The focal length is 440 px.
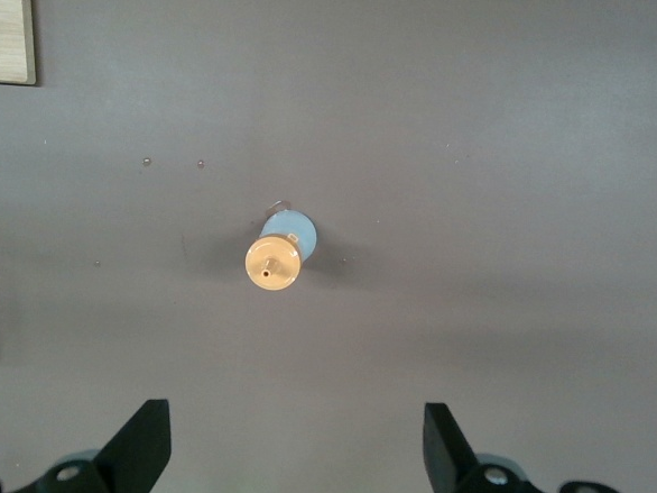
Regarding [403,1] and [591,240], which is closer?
[403,1]

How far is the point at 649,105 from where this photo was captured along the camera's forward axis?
1.746ft

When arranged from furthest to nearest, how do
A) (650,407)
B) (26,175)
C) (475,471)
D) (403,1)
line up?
(650,407) → (26,175) → (403,1) → (475,471)

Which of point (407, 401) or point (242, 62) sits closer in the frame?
point (242, 62)

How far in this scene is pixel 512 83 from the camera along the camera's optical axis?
531 mm

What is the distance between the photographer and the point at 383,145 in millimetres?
547

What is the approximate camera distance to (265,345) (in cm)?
59.9

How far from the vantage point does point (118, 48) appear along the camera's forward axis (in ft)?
1.74

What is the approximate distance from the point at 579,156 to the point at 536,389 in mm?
321

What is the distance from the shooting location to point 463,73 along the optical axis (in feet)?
1.74

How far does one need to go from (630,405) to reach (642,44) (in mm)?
480

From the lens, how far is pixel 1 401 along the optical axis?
0.62 m

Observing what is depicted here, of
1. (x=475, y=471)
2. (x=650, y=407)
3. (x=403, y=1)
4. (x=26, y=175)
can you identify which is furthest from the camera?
(x=650, y=407)

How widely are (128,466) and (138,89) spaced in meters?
0.52

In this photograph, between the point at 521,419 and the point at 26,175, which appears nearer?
the point at 26,175

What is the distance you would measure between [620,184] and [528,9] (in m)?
0.25

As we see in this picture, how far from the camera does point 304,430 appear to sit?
24.54 inches

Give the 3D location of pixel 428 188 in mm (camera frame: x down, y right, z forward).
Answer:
(-74, 128, 556)

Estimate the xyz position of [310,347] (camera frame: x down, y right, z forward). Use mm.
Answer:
(140, -26, 599)

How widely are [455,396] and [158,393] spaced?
1.391ft

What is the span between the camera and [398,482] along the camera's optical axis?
63.7cm

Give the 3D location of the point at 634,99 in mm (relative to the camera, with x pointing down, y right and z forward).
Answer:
(-181, 376, 531)

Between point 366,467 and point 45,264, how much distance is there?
535 millimetres
